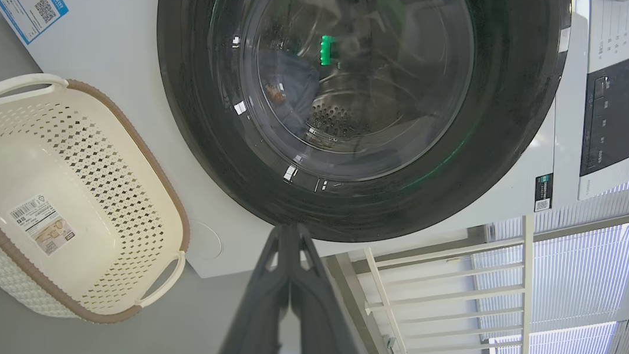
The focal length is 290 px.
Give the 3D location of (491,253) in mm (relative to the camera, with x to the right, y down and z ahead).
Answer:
(854, 372, 1418)

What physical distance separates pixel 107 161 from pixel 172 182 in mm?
102

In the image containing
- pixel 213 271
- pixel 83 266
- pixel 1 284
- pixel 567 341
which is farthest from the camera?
pixel 567 341

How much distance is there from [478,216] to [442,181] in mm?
110

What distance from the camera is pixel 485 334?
1.59m

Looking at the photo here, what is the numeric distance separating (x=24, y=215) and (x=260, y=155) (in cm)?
33.2

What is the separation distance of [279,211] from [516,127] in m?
0.32

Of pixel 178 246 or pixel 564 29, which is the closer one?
pixel 564 29

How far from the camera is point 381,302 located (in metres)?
1.64

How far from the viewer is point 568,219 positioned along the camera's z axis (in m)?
1.30

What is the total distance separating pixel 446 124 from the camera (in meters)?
0.39

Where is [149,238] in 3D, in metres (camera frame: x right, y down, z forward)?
(-0.275, 0.102, 0.458)

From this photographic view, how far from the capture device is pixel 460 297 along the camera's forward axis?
149.7 cm

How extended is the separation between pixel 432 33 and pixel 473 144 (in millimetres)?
144

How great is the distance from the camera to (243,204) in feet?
1.41

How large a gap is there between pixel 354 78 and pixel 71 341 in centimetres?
54.0

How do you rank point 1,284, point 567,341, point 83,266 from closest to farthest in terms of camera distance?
point 1,284 < point 83,266 < point 567,341

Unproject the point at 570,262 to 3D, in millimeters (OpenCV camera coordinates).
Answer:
(1224, 407, 1393)

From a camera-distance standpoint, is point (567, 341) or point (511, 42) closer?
point (511, 42)

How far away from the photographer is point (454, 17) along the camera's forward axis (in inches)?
13.12

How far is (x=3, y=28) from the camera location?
14.87 inches

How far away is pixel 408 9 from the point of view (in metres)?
0.35

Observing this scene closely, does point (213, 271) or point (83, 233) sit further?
point (213, 271)
